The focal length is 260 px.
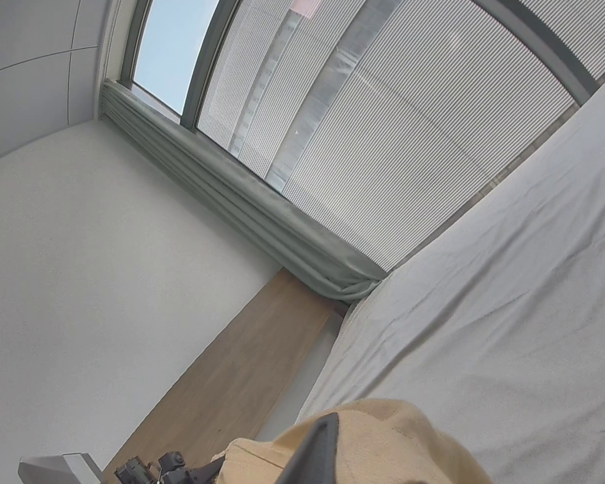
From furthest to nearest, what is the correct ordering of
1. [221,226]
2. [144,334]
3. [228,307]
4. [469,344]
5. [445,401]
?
[221,226], [228,307], [144,334], [469,344], [445,401]

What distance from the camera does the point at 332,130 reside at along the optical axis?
1.268m

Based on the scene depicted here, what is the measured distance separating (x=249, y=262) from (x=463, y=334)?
125.6cm

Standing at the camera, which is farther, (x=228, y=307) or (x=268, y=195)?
(x=268, y=195)

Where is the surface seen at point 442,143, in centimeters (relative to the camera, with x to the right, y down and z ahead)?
(61.1, -46.5, 103.0)

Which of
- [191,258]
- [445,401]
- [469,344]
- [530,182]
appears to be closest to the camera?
[445,401]

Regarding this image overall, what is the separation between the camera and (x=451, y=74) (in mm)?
893

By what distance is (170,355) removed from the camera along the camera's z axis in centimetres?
99.3

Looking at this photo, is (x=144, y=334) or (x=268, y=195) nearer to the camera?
(x=144, y=334)

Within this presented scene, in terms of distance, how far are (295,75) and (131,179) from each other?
4.034 ft

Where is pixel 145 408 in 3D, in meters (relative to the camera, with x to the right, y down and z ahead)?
(-0.637, 0.611, 0.798)

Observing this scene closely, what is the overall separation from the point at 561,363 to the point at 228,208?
5.131ft

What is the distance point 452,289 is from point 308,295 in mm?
938

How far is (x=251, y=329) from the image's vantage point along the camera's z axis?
1194 millimetres

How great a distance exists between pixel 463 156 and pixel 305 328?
1145 millimetres

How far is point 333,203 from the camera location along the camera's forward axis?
1.441 meters

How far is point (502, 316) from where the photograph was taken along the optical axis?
0.381 metres

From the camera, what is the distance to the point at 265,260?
5.176 feet

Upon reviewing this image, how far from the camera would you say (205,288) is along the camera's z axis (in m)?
1.290

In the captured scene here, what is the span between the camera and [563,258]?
325 millimetres

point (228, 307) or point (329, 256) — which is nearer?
point (228, 307)

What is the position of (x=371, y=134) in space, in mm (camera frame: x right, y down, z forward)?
(319, -524, 1181)

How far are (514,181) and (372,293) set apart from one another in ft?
2.845
